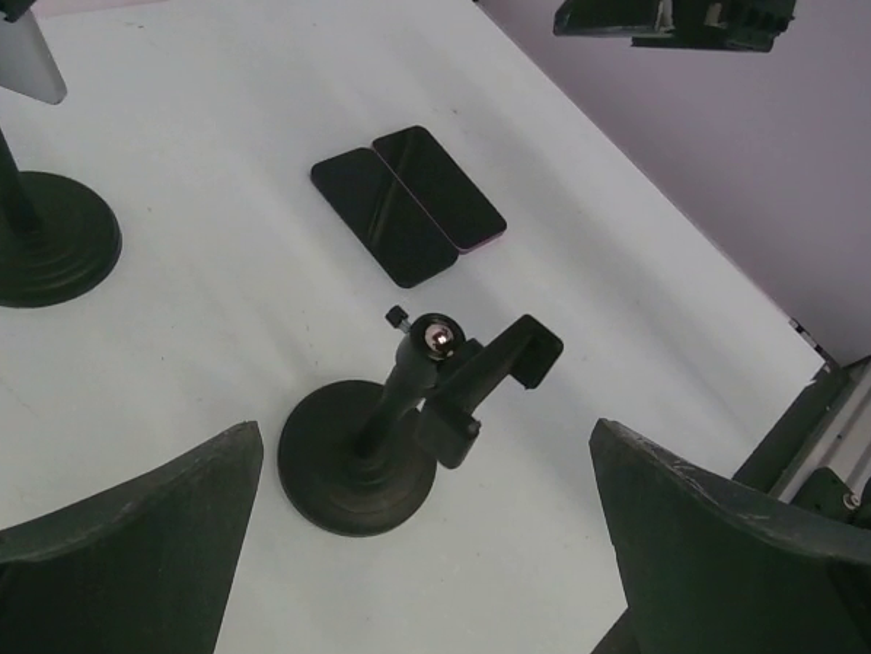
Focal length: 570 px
Would shoving the white phone seen at x=10, y=50 rightward bring it closer to the middle of the picture?
yes

Poking the white phone seen at x=10, y=50 so it moves toward the image's vertical centre line: left or right side?
left

